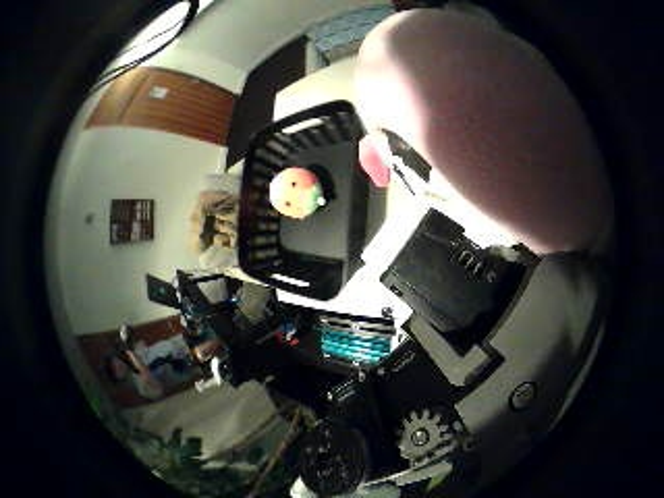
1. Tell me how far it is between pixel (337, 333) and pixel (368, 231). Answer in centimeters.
~32.9cm
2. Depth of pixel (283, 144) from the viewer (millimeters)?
~374mm
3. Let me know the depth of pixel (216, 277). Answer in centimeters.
~120.7cm
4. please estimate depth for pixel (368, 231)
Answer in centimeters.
~34.6cm
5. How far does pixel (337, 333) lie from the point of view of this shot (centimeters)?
~45.1cm
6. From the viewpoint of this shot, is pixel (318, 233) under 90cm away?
Yes
